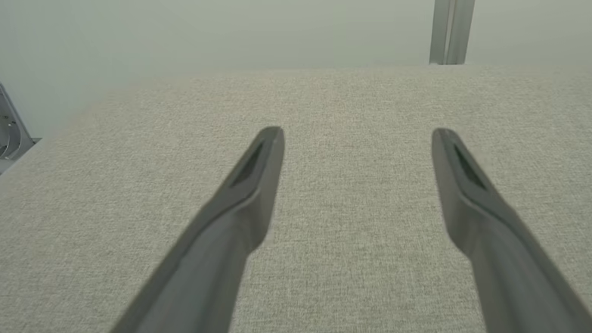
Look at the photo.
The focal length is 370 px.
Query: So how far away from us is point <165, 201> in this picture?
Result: roughly 29.9 centimeters
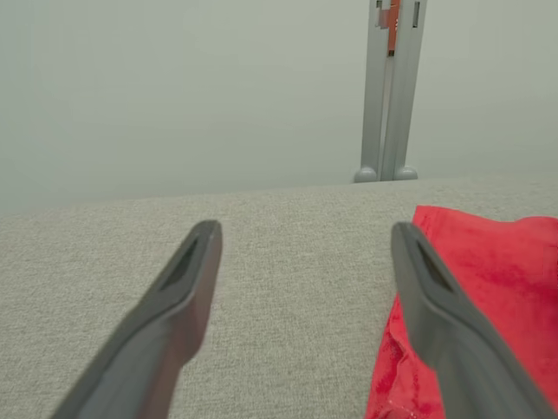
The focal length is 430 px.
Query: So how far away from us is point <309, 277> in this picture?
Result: roughly 28.1 centimeters
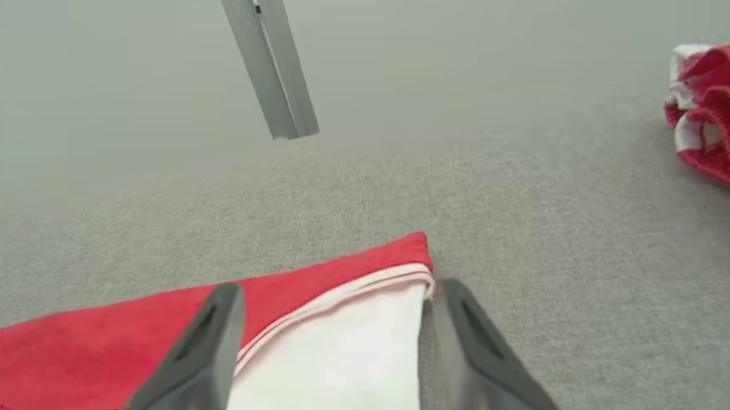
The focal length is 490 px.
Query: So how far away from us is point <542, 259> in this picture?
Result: roughly 22.8 centimeters
